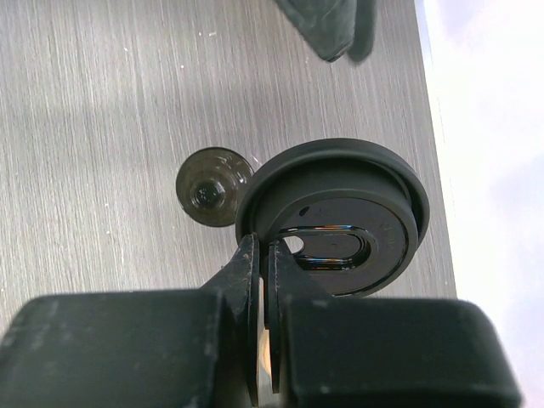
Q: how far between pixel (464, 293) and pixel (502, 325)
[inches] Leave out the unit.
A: 2.7
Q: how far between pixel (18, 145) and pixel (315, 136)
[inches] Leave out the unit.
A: 15.2
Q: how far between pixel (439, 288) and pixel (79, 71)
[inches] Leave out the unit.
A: 24.7
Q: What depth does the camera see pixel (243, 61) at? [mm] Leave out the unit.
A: 482
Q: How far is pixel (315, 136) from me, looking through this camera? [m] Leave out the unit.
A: 0.508
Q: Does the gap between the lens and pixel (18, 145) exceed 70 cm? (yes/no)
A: no
